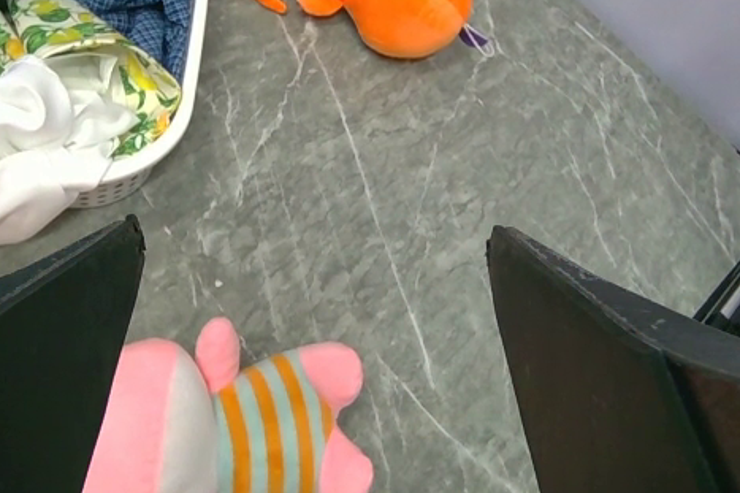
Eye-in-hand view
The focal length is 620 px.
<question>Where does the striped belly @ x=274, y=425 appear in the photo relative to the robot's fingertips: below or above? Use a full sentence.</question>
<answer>The striped belly @ x=274, y=425 appears below the robot's fingertips in the photo.</answer>
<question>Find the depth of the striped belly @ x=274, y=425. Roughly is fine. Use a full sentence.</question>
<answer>By my estimate, the striped belly @ x=274, y=425 is 35cm from the camera.</answer>
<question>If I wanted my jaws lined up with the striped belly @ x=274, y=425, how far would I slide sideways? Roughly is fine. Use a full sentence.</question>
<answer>The lateral move that lines the hand up with the striped belly @ x=274, y=425 is 3cm left.</answer>
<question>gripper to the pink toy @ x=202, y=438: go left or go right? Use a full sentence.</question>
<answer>The pink toy @ x=202, y=438 lies to the gripper's left.</answer>
